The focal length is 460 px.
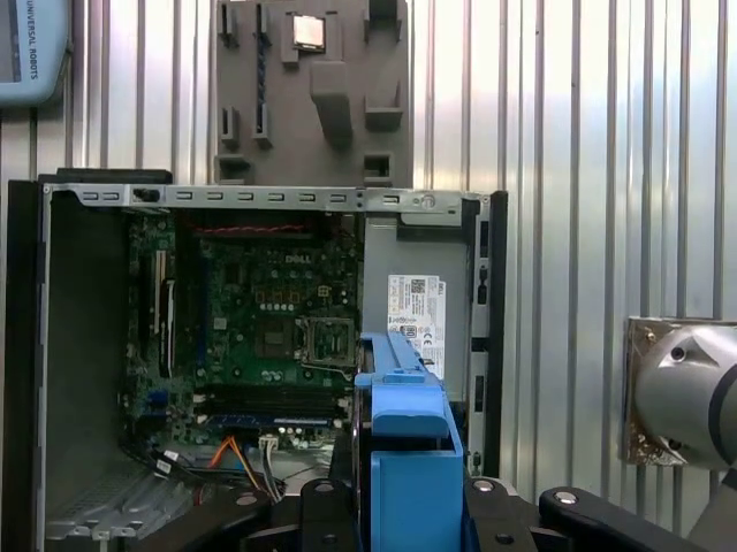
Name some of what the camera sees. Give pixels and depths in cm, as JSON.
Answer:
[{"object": "power supply", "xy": [413, 311], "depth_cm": 34.0}]

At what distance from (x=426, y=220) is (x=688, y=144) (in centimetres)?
37.1

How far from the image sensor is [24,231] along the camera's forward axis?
0.326 meters

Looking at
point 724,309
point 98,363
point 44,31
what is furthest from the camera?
point 724,309

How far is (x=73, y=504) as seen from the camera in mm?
382

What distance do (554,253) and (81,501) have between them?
0.515 metres

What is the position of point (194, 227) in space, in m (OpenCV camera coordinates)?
(-0.129, -0.041, 0.343)

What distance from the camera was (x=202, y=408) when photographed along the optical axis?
0.470 m

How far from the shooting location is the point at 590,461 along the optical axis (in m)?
0.499

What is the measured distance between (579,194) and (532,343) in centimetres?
17.1

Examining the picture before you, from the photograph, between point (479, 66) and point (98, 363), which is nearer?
point (98, 363)

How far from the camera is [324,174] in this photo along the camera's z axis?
0.494 m

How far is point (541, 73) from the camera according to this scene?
49.9 centimetres

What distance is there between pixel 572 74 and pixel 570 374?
33.1 cm

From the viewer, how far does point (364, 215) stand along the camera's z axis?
0.339 m

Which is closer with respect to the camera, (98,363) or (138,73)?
(98,363)

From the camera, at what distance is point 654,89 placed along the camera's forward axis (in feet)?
1.633

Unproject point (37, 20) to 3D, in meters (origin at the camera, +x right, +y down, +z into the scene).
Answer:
(-0.337, -0.268, 0.464)
